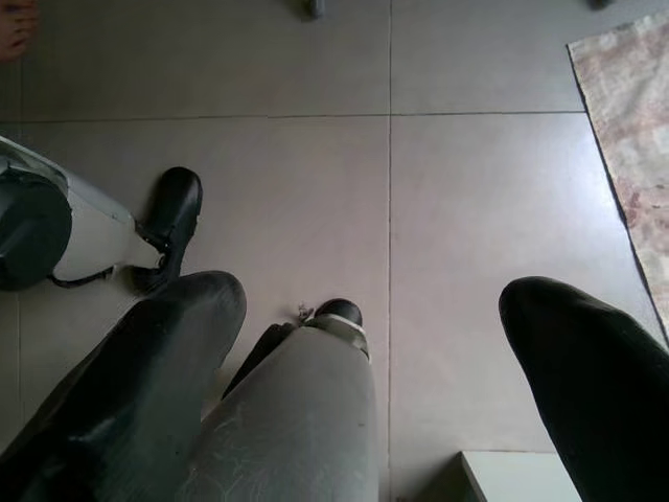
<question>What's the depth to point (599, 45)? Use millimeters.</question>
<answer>612</answer>
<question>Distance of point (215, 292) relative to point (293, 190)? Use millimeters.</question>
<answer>547</answer>
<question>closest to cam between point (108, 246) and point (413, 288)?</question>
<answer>point (108, 246)</answer>
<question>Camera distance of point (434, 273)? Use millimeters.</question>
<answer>617</answer>
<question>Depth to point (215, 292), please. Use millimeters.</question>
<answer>91</answer>
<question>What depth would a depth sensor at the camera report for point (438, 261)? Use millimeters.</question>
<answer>617</answer>
